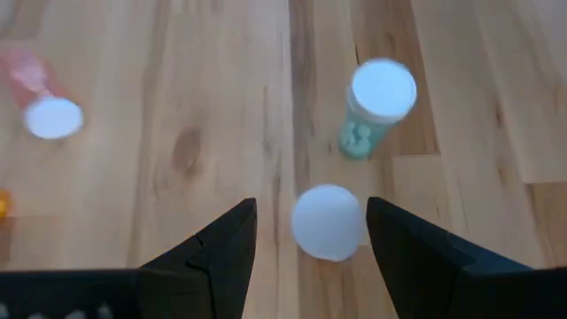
- claw alignment to the pink bottle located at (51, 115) (centimeters; use signs: + is right and up): -15.2, 2.1
